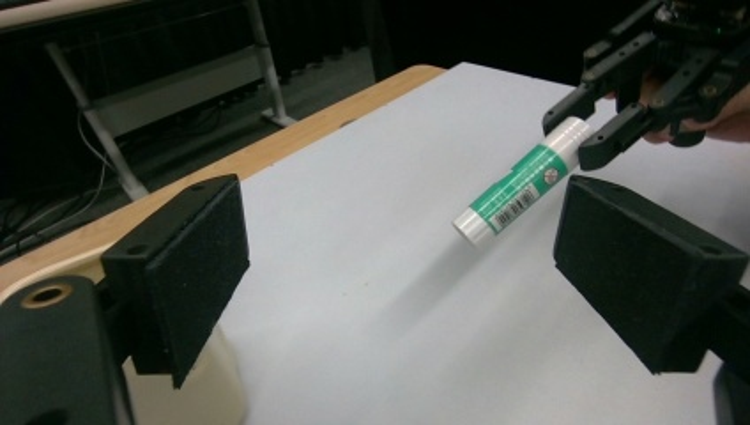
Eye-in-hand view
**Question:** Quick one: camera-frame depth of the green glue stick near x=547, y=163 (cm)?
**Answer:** I'd estimate 21.9 cm.

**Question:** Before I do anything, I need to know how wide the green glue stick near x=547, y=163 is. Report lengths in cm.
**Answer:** Maybe 2.2 cm.

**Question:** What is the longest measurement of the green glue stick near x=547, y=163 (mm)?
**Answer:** Approximately 96 mm.

